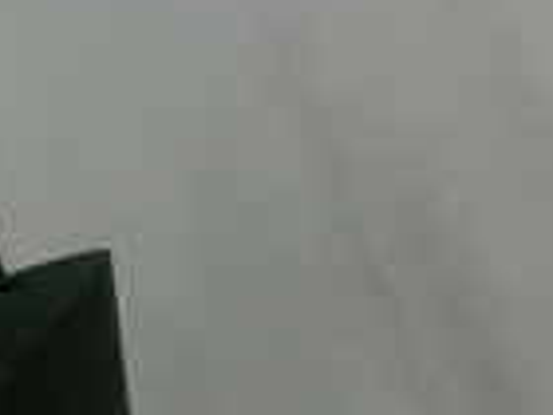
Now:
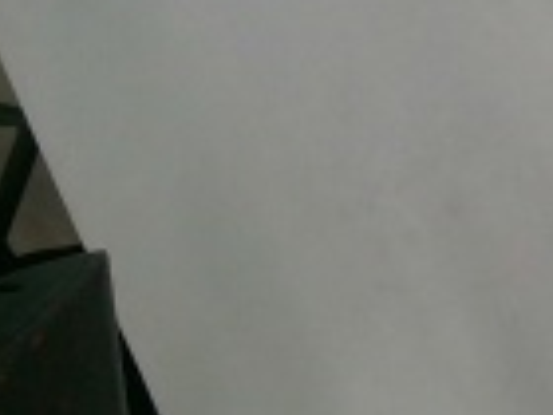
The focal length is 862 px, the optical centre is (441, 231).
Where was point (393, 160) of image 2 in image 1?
[356, 191]
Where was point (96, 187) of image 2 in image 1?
[25, 214]
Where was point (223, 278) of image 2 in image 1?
[163, 320]
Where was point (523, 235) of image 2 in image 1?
[501, 279]
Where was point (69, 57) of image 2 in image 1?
out of view
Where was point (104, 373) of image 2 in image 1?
on the gripper
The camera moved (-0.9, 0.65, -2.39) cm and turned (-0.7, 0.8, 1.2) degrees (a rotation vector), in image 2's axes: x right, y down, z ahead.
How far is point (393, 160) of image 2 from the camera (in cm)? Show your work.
Match in image 1: (356, 191)
Lens distortion: small
With the camera's turn undone = (356, 191) rotated by (0.7, -0.8, -1.2) degrees = (343, 182)
Disparity in x = 343 − 393 = -50 px
Pixels from centre = 343 − 441 = -98 px
Depth = (focal length × move right − pixels from centre × move ahead) ÷ disparity = (862 × (-0.9) − (-98) × (-2.39)) ÷ (-50) = (-775.8 − 234.22) ÷ (-50) = -1010.02 ÷ (-50) = 20.2 cm
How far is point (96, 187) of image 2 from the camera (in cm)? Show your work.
Match in image 1: (25, 214)
Lens distortion: small
With the camera's turn undone = (25, 214) rotated by (0.7, -0.8, -1.2) degrees = (10, 212)
Disparity in x = 10 − 96 = -86 px
Pixels from centre = 10 − 441 = -431 px
Depth = (focal length × move right − pixels from centre × move ahead) ÷ disparity = (862 × (-0.9) − (-431) × (-2.39)) ÷ (-86) = (-775.8 − 1030.09) ÷ (-86) = -1805.89 ÷ (-86) = 21.0 cm
